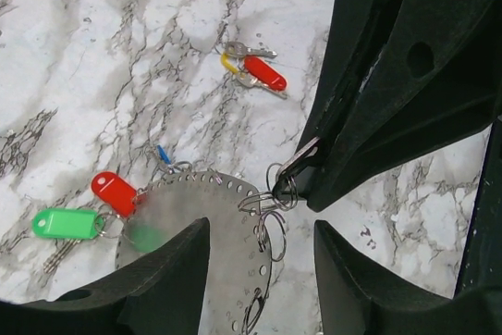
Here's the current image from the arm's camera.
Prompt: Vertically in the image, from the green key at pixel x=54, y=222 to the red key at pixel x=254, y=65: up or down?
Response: up

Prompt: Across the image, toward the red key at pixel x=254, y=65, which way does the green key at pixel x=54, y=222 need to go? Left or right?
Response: right

